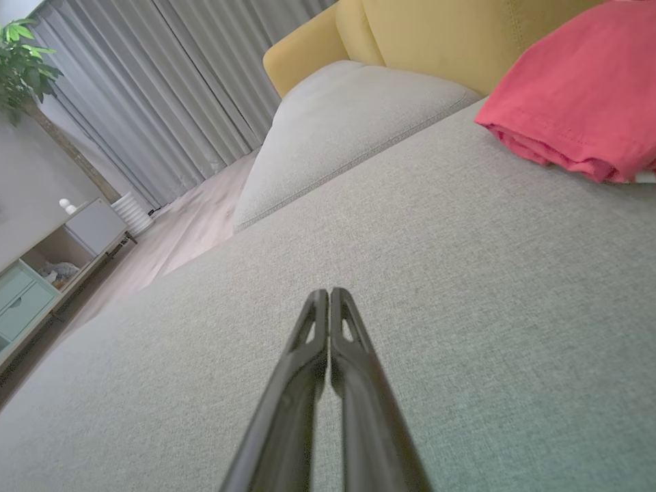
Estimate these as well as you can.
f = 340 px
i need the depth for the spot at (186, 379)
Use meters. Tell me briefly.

The spot at (186, 379) lies at roughly 0.256 meters from the camera.

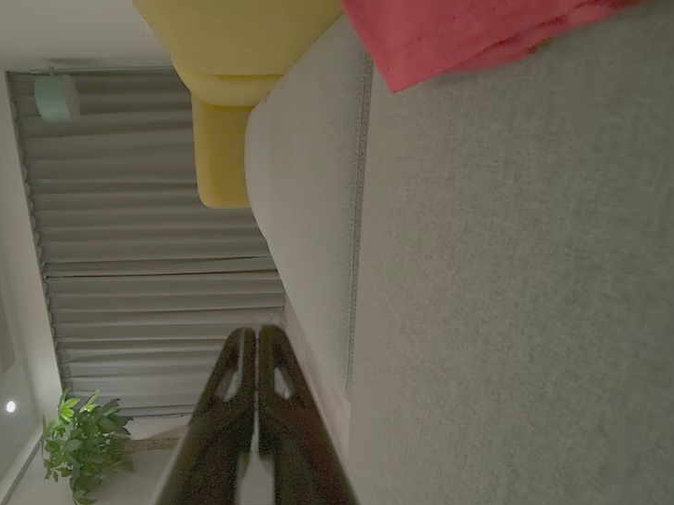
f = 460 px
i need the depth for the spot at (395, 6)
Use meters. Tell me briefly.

The spot at (395, 6) lies at roughly 0.210 meters from the camera.

